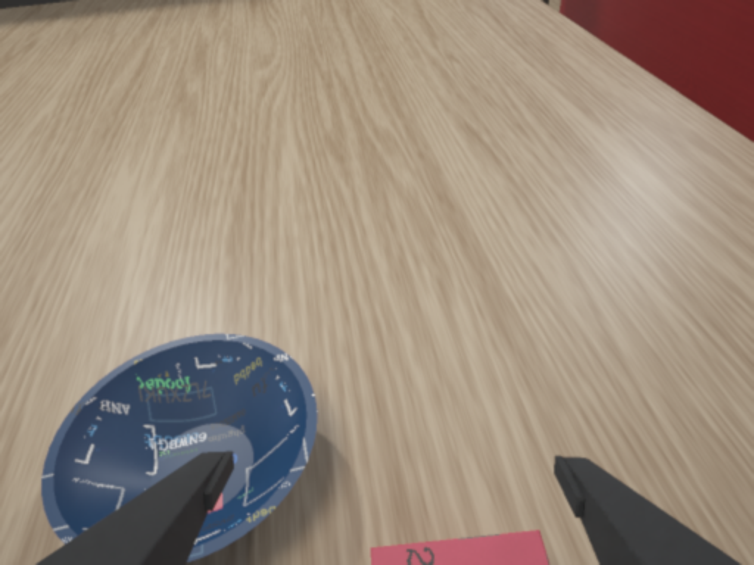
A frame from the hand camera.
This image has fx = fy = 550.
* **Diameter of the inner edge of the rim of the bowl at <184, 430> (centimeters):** 10.4 cm
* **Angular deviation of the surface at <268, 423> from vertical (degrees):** 48 deg
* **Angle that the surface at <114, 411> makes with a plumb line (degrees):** 44 deg
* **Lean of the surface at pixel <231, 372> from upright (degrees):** 45 deg
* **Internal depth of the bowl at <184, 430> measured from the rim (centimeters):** 2.9 cm
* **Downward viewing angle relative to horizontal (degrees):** 41 deg
